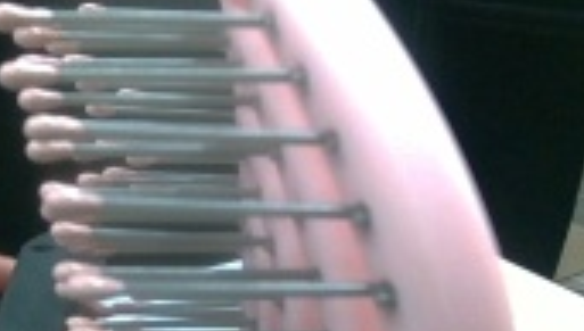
**Question:** In this picture, how far from the camera is the spot at column 479, row 117? Roughly is fine.
**Answer:** 1.5 metres

**Question:** The spot at column 438, row 56 — depth? Roughly is fine.
**Answer:** 1.6 metres

**Question:** Looking at this photo, what's the depth of the spot at column 578, row 220? Roughly is fine.
**Answer:** 1.8 metres

**Question:** Tell me how far into the scene the spot at column 554, row 216 sits, measured from the camera. Roughly is fine.
**Answer:** 1.4 metres

**Question:** which one closer to camera, the spot at column 578, row 254 or the spot at column 25, row 185?
**Answer:** the spot at column 25, row 185

**Question:** Less than 3.1 metres between the lens and the spot at column 531, row 226?
**Answer:** yes

**Question:** Q: distance between the spot at column 578, row 254 and the spot at column 479, row 117? Roughly is fine.
**Answer:** 0.5 metres

**Question:** How distant is the spot at column 578, row 220 from the spot at column 25, row 185? Roughly is fine.
**Answer:** 1.2 metres

